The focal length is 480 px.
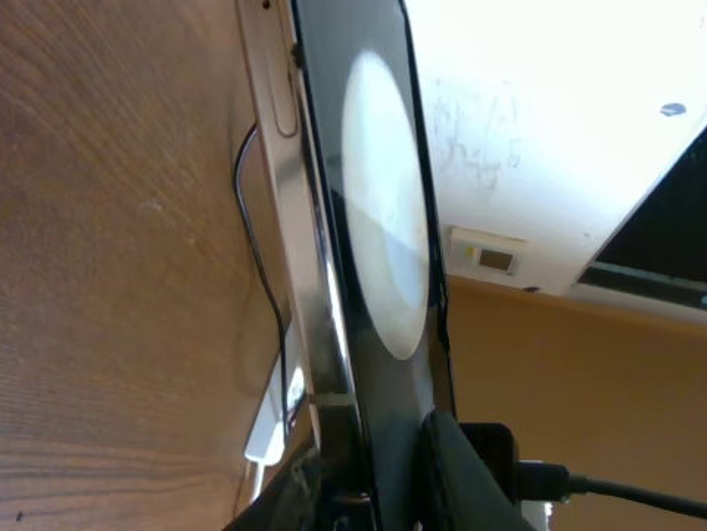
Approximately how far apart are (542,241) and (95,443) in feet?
2.014

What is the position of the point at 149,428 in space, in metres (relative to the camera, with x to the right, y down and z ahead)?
(-0.139, 0.112, 0.338)

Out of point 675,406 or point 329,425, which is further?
point 675,406

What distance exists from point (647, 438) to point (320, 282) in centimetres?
89.0

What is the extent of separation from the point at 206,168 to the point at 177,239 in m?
0.054

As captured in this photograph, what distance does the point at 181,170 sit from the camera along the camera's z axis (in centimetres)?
31.3

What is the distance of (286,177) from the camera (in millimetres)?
74

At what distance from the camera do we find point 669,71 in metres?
0.377

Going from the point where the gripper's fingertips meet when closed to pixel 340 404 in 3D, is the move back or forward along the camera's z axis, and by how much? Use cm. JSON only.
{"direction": "back", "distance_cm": 2.0}

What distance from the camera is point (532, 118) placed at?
1.563 ft

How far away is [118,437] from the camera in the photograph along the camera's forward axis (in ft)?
1.019

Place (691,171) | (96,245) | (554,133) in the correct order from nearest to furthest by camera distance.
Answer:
(96,245), (554,133), (691,171)

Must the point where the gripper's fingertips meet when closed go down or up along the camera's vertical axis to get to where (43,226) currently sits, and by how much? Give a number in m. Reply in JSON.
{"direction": "up", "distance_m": 0.052}

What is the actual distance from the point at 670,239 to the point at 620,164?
25.3cm

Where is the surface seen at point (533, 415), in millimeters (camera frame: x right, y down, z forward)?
(312, 259, 801)

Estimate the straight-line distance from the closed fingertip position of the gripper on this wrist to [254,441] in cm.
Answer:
45.6

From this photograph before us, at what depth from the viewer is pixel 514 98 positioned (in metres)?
0.459

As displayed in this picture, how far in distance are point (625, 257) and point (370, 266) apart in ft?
2.641

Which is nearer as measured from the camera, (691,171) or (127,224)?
(127,224)

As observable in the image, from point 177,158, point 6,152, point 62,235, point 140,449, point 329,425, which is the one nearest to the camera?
point 329,425

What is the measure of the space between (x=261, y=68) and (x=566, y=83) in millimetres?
430

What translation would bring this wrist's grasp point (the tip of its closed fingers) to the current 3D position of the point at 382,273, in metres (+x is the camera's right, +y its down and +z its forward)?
(-0.001, -0.032, 0.000)

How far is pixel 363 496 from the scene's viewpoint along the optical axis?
75mm

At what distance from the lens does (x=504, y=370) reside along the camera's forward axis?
2.753 feet

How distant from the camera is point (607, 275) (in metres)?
0.838

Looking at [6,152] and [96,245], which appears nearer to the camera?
[6,152]

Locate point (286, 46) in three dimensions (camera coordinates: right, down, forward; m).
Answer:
(-0.010, -0.032, 0.070)
